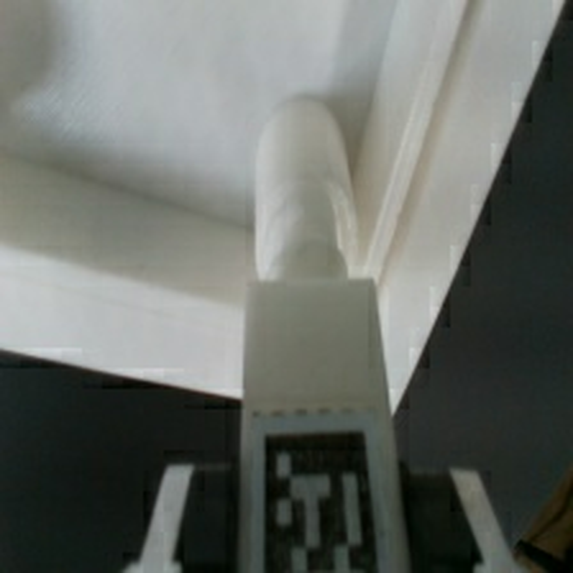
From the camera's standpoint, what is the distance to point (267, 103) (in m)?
0.14

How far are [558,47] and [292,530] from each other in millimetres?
133

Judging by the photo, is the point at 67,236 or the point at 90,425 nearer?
the point at 67,236

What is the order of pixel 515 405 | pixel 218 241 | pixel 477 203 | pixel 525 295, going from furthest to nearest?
1. pixel 515 405
2. pixel 525 295
3. pixel 218 241
4. pixel 477 203

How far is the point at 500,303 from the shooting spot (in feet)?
0.60

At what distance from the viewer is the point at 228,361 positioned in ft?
0.47

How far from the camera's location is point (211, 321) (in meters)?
0.14

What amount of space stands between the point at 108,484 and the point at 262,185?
14.7 cm

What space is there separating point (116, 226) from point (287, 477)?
95 millimetres

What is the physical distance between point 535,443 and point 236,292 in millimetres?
186

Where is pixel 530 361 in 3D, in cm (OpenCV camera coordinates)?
(11.8, 2.2, 20.0)

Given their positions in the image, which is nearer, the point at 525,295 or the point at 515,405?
the point at 525,295

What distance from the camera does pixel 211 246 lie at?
14.7 centimetres

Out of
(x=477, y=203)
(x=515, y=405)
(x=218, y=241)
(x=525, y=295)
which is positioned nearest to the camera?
(x=477, y=203)

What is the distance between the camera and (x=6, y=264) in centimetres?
12.4

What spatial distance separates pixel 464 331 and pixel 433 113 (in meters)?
0.09

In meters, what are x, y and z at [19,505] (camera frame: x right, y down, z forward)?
(-0.147, 0.068, 0.219)

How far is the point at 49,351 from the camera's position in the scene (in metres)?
0.14

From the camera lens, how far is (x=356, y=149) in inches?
5.75

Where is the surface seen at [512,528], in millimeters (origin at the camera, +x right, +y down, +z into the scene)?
(145, 90, 264)

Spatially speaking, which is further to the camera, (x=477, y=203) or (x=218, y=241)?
(x=218, y=241)

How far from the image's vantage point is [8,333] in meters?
0.13
